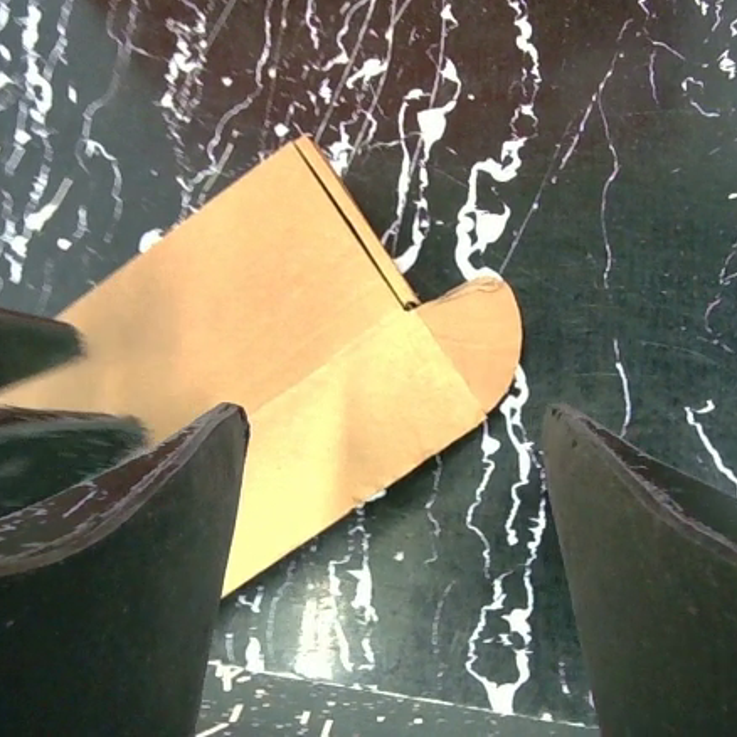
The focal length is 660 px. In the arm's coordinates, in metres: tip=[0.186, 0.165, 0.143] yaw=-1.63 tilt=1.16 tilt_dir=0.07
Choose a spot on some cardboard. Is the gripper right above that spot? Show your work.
Cardboard: pixel (271, 307)
Where the gripper would land: (490, 469)
Offset right in the picture ≈ -0.075 m
Offset up in the picture ≈ 0.061 m
Picture right, in the arm's axes = (cos(yaw), sin(yaw)) = (cos(-1.63), sin(-1.63)) = (-0.059, -0.998)
Picture up, in the arm's axes = (-sin(yaw), cos(yaw)) = (0.998, -0.059)
Move = offset right · picture right + offset up · picture up = -0.075 · (-0.059, -0.998) + 0.061 · (0.998, -0.059) = (0.065, 0.071) m
Target = tip + move = (0.186, 0.165) + (0.065, 0.071) = (0.251, 0.236) m
Distance to move = √(0.065² + 0.071²) = 0.096 m
Lined up (within 0.02 m)? 0.096 ≥ 0.02, so no
